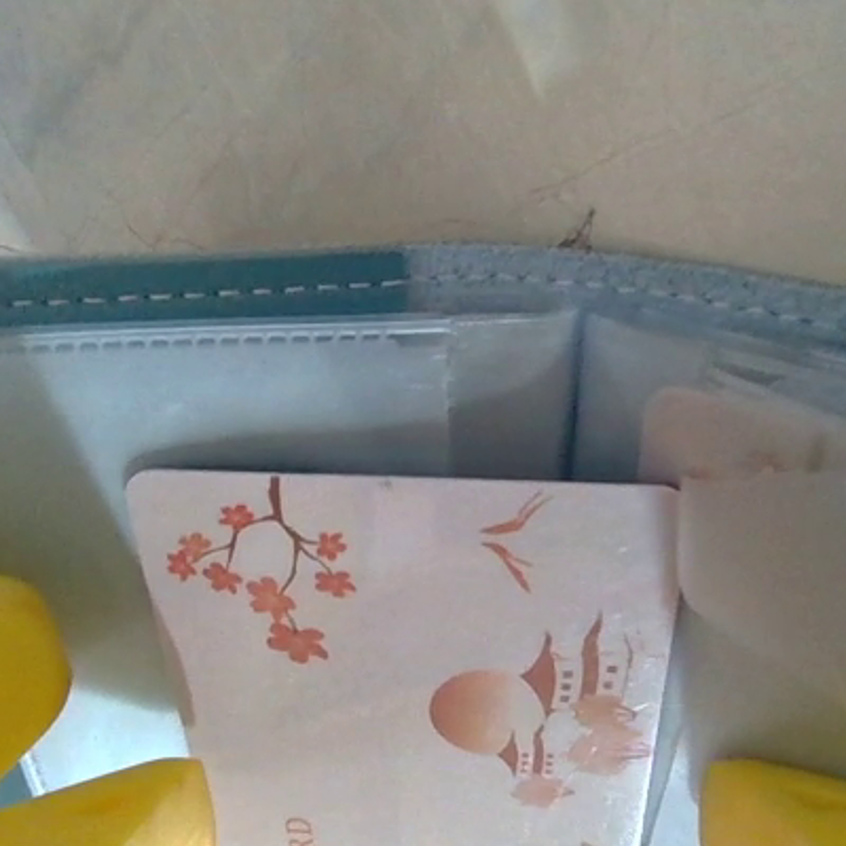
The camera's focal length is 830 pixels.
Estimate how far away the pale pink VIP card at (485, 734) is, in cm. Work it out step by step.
Real size ~ 5.2 cm
Opposite edges: (189, 725), (652, 740)
Size in pixels = sqrt((652 - 189)**2 + (740 - 725)**2) = 463 px
Distance from the camera = focal length * real size / size in pixels = 830 * 5.2 / 463 = 9.3 cm
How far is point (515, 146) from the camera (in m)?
0.081
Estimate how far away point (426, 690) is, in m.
0.090
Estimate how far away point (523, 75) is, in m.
0.077
